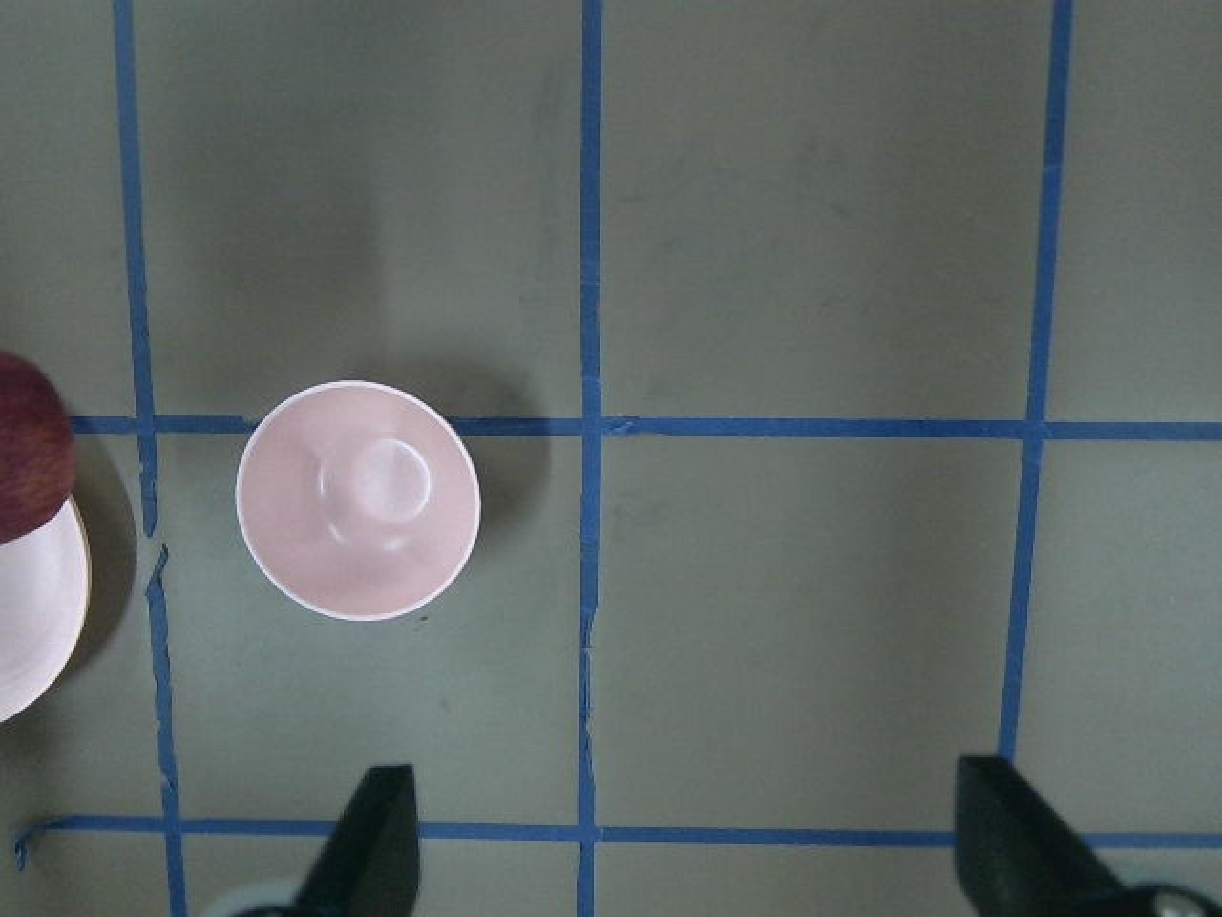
Prompt: Would the right arm have the shorter reach to the bowl near column 358, row 486, if arms stood at the photo's left and right edges?
A. yes B. no
Response: B

Prompt: Suppose I mirror this picture across its vertical axis. Would the plate near column 44, row 564 then appear on the left or right?
A. right B. left
Response: A

